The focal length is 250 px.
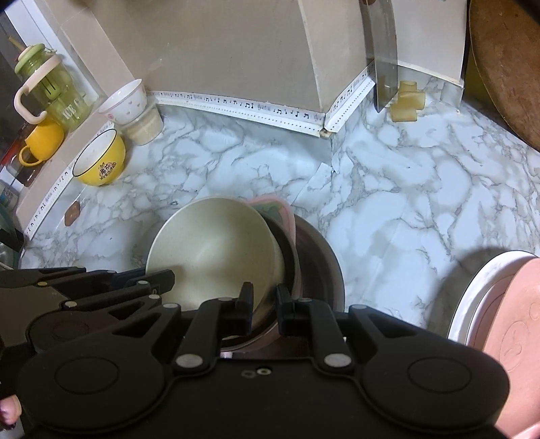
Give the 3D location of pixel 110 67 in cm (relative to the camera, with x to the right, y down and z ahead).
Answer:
(-34.9, -36.8, 39.9)

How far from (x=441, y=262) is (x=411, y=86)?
289 mm

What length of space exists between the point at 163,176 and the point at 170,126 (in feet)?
0.52

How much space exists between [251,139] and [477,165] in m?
0.35

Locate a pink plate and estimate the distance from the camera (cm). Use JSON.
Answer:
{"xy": [286, 216], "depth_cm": 20.9}

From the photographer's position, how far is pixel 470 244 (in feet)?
0.71

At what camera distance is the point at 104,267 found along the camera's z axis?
13.60 inches

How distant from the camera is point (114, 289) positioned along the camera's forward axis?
153mm

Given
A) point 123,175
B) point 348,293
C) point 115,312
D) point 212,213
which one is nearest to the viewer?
point 115,312

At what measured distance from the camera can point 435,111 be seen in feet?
1.06

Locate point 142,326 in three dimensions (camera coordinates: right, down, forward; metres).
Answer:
(-0.043, 0.034, 0.076)

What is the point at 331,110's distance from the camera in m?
0.27

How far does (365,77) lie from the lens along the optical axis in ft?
1.00

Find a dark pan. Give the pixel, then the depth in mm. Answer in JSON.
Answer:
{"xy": [320, 256], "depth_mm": 206}

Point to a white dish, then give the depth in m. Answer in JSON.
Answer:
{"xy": [473, 290], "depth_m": 0.169}

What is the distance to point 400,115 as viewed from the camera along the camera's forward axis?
0.33m

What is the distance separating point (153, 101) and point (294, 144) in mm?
338

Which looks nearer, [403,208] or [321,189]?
[403,208]

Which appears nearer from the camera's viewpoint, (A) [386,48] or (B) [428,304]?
(B) [428,304]

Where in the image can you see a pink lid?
[513,324]

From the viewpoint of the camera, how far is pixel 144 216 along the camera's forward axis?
37.2 cm
